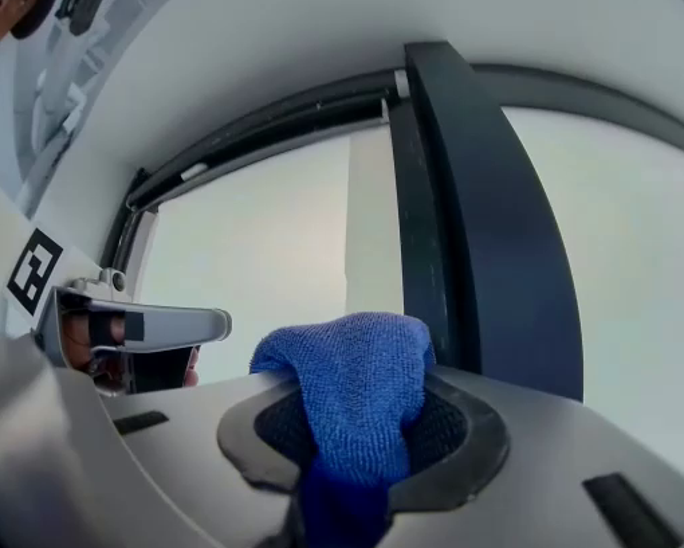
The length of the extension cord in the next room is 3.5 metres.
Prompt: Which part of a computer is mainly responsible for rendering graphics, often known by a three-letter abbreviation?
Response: The GPU

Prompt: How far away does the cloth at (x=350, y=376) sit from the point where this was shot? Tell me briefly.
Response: It's about 70 mm away.

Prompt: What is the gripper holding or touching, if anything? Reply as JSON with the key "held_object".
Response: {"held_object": "blue cloth"}

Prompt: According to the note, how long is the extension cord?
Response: 3.5 metres

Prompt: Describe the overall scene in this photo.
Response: A wide-angle wrist or gripper camera looks towards pale, bright panels set in a dark frame, with a thick dark upright bar right of centre. A blue textured cloth is at the gripper in the foreground. On the left there is a grey handle-like part with fingers visible behind it, and a black-and-white square marker.

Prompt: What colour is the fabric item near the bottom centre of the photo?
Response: Bright blue

